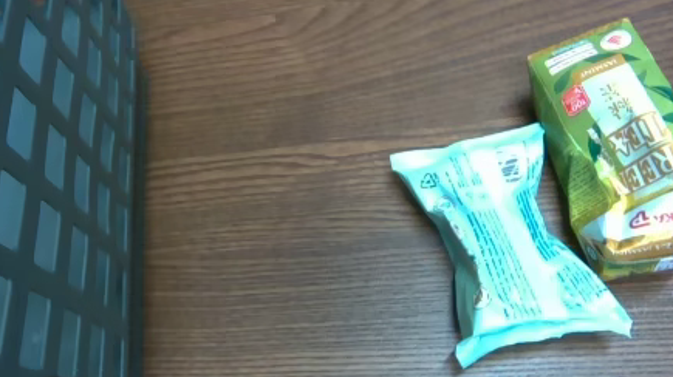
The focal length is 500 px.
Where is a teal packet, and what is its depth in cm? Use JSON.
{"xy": [532, 297], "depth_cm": 23.7}
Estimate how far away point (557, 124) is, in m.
0.276
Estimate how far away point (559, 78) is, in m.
0.277
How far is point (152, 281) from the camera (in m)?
0.313
